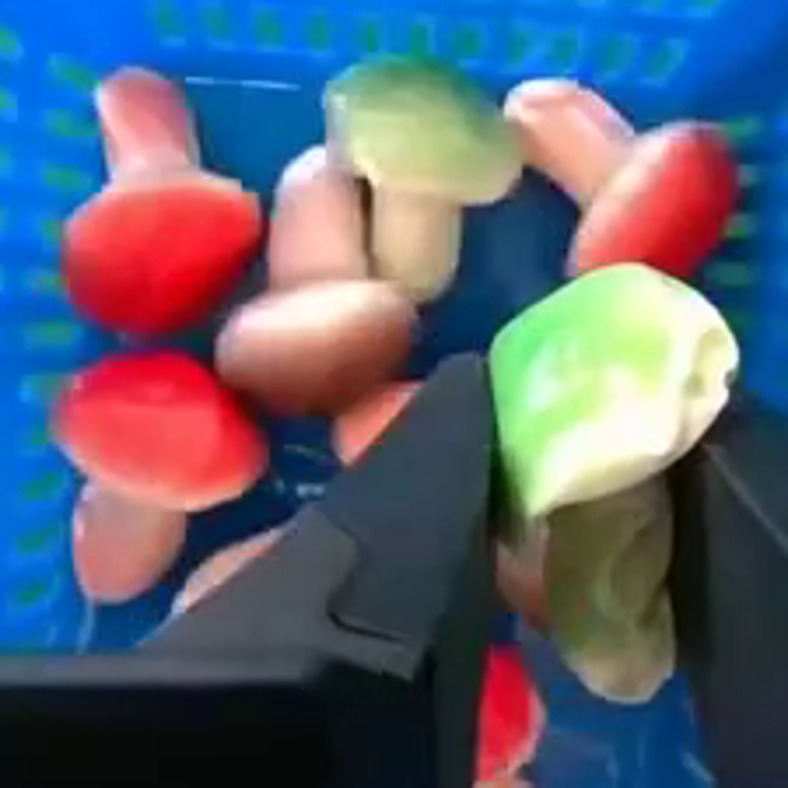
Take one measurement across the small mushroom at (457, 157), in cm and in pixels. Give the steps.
Real span ≈ 2.0 cm
Endpoints: (371, 189), (513, 138)
Span in pixels = √((513 - 371)² + (189 - 138)²) = 151 px
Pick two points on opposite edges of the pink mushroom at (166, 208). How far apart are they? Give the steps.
Real span ≈ 3.0 cm
Endpoints: (137, 335), (189, 116)
Span in pixels = √((189 - 137)² + (335 - 116)²) = 225 px
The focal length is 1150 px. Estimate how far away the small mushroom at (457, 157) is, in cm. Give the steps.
Distance = focal length × real span / span in pixels = 1150 × 2.0 / 151 = 15.2 cm
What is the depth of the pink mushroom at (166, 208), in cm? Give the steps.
Distance = focal length × real span / span in pixels = 1150 × 3.0 / 225 = 15.3 cm
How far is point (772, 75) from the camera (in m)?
0.151
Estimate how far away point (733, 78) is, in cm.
15.6
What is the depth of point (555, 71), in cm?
16.0
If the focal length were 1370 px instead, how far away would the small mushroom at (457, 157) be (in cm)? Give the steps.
Distance = focal length × real span / span in pixels = 1370 × 2.0 / 151 = 18.1 cm
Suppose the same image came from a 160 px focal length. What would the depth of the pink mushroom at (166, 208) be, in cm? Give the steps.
Distance = focal length × real span / span in pixels = 160 × 3.0 / 225 = 2.1 cm
